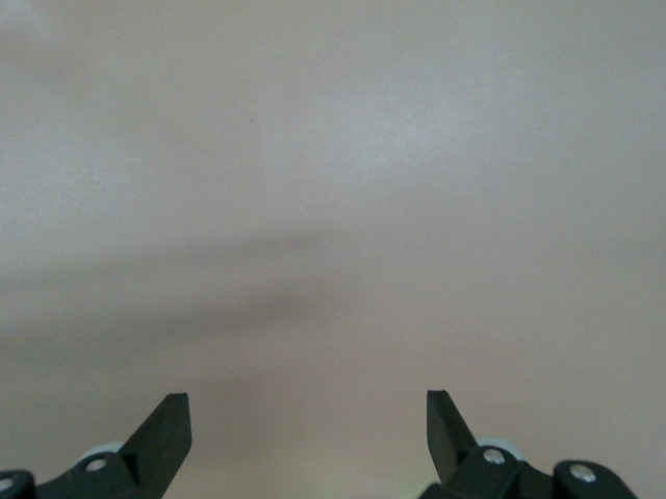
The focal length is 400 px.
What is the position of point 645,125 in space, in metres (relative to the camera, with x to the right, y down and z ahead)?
(0.446, -0.182, 0.574)

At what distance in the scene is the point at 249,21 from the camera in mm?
557

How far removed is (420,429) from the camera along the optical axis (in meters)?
0.672

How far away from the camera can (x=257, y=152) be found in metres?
0.590

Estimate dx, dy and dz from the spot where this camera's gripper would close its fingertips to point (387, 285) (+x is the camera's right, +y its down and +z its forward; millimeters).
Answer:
(91, -7, 462)

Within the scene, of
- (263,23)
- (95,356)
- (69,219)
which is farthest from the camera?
(95,356)

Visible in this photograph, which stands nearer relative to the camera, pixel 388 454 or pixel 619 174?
pixel 619 174

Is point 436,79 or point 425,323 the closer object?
point 436,79

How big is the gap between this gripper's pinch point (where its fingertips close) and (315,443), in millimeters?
581

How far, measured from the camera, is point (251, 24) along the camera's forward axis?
55.8cm

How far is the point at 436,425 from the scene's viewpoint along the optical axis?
0.138 m

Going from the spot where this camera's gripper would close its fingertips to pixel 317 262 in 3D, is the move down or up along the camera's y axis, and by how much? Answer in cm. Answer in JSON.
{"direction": "up", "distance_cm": 4.2}

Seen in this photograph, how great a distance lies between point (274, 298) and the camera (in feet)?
2.074

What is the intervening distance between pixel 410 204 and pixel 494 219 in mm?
130

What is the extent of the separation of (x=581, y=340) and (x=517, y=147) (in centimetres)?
32.6

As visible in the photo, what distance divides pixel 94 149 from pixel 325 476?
64.7 cm

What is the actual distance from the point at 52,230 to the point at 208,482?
0.493m

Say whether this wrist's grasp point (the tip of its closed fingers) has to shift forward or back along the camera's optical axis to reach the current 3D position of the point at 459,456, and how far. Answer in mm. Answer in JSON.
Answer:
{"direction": "back", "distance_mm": 51}

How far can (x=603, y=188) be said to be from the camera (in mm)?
593

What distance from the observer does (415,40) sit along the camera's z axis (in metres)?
0.558

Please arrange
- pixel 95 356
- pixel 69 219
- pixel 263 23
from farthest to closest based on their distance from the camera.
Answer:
pixel 95 356, pixel 69 219, pixel 263 23

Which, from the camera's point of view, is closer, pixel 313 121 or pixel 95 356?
pixel 313 121

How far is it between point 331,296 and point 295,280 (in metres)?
0.062

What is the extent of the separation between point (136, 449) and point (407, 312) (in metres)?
0.547

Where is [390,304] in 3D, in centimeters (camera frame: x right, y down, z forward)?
(8.6, 8.3, 63.1)

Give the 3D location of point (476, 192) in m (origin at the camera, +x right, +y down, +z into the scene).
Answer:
(0.208, -0.087, 0.597)

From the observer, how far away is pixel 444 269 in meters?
0.619
